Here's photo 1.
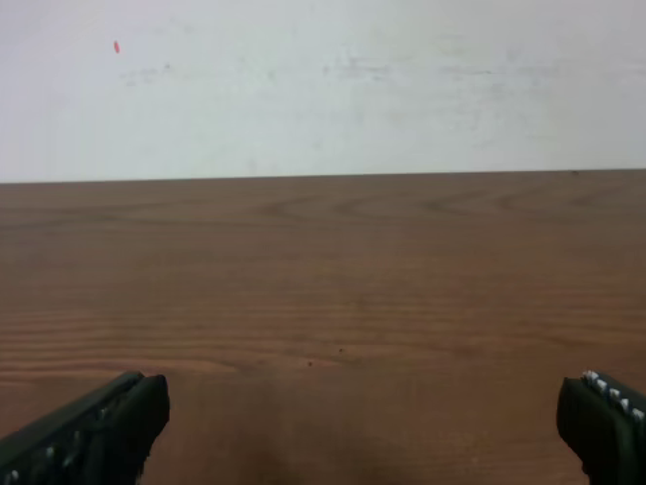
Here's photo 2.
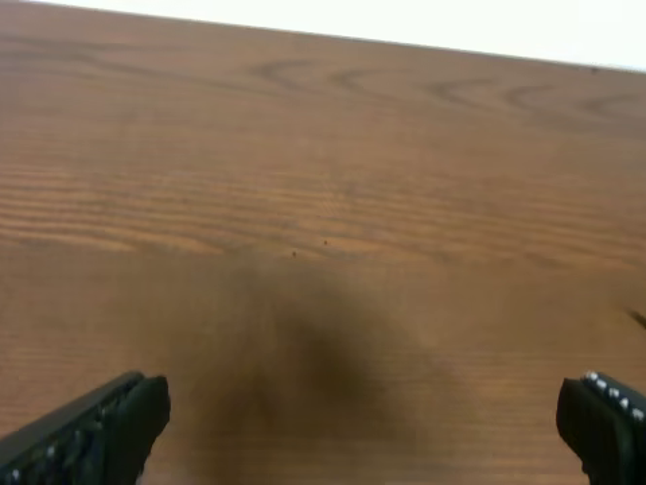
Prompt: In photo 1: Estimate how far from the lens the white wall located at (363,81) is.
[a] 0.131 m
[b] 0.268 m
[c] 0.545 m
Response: c

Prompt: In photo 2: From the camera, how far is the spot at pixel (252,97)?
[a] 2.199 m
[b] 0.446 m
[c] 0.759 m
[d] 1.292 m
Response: b

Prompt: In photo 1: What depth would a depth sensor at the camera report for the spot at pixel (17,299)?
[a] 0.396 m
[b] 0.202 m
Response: a

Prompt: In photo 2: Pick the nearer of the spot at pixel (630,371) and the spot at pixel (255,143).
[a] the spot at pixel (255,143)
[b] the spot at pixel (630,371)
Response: b

